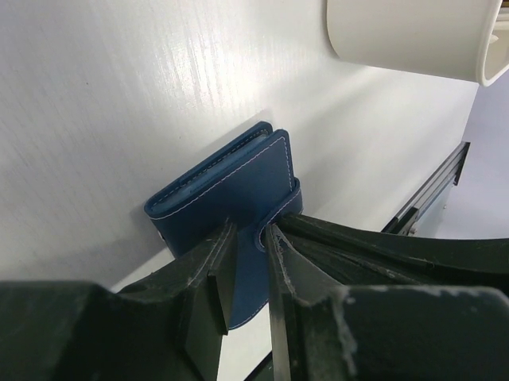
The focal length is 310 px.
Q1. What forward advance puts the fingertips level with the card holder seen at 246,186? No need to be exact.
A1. about 2cm

